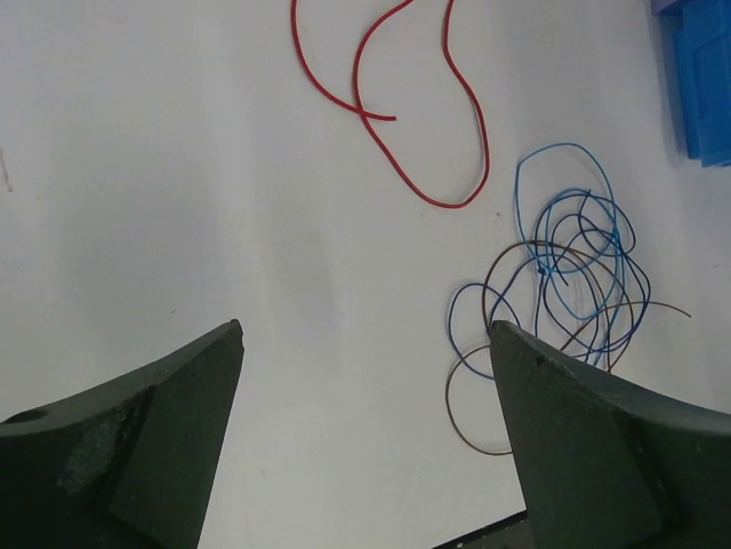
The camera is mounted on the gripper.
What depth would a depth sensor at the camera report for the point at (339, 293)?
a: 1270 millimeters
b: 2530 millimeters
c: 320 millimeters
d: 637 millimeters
c: 320 millimeters
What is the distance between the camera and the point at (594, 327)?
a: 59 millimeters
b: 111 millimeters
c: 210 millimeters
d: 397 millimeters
d: 397 millimeters
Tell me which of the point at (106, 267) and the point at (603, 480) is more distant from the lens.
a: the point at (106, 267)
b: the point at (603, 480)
a: the point at (106, 267)
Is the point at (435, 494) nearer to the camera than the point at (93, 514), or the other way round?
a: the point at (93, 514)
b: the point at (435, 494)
a: the point at (93, 514)
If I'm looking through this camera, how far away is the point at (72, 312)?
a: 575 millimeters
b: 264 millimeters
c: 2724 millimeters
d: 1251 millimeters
b: 264 millimeters
